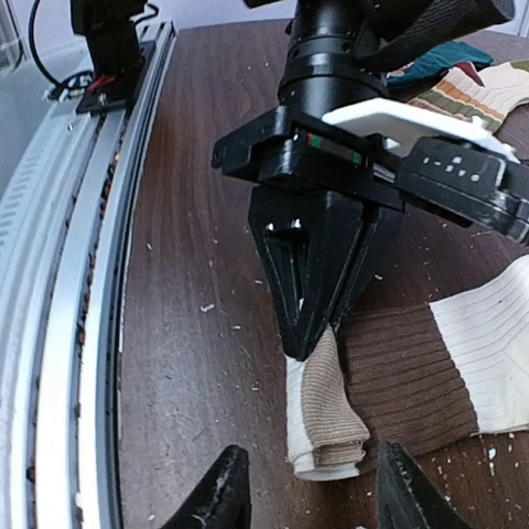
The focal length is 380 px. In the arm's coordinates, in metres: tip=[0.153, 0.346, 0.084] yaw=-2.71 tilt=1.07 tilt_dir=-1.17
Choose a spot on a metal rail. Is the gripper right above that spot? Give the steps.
Metal rail: at (71, 331)
Going straight down, the gripper lands at: (308, 478)
Offset right in the picture ≈ -0.141 m
Offset up in the picture ≈ 0.074 m
Picture right, in the arm's axes = (cos(yaw), sin(yaw)) = (cos(-2.71), sin(-2.71)) = (-0.908, -0.418)
Picture up, in the arm's axes = (-sin(yaw), cos(yaw)) = (0.418, -0.908)
Move = offset right * picture right + offset up * picture up = -0.141 * (-0.908, -0.418) + 0.074 * (0.418, -0.908) = (0.159, -0.008) m
Target = tip + move = (0.153, 0.346) + (0.159, -0.008) = (0.312, 0.338) m
Distance to move = sqrt(0.159^2 + (-0.008)^2) = 0.159 m
Lined up (within 0.02 m)? 0.159 >= 0.02, so no
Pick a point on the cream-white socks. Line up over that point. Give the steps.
Cream-white socks: at (514, 342)
Going straight down, the gripper lands at: (308, 478)
Offset right in the picture ≈ 0.117 m
Offset up in the picture ≈ 0.064 m
Picture right, in the arm's axes = (cos(yaw), sin(yaw)) = (cos(-2.71), sin(-2.71)) = (-0.908, -0.418)
Picture up, in the arm's axes = (-sin(yaw), cos(yaw)) = (0.418, -0.908)
Move = offset right * picture right + offset up * picture up = 0.117 * (-0.908, -0.418) + 0.064 * (0.418, -0.908) = (-0.079, -0.107) m
Target = tip + move = (0.153, 0.346) + (-0.079, -0.107) = (0.074, 0.239) m
Distance to move = sqrt((-0.079)^2 + (-0.107)^2) = 0.133 m
Lined up before the move (within 0.02 m)? 0.133 >= 0.02, so no
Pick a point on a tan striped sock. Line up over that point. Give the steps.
Tan striped sock: at (481, 94)
Going straight down, the gripper lands at: (308, 478)
Offset right in the picture ≈ 0.198 m
Offset up in the picture ≈ 0.354 m
Picture right, in the arm's axes = (cos(yaw), sin(yaw)) = (cos(-2.71), sin(-2.71)) = (-0.908, -0.418)
Picture up, in the arm's axes = (-sin(yaw), cos(yaw)) = (0.418, -0.908)
Move = offset right * picture right + offset up * picture up = 0.198 * (-0.908, -0.418) + 0.354 * (0.418, -0.908) = (-0.032, -0.404) m
Target = tip + move = (0.153, 0.346) + (-0.032, -0.404) = (0.121, -0.058) m
Distance to move = sqrt((-0.032)^2 + (-0.404)^2) = 0.405 m
Lined up before the move (within 0.02 m)? 0.405 >= 0.02, so no
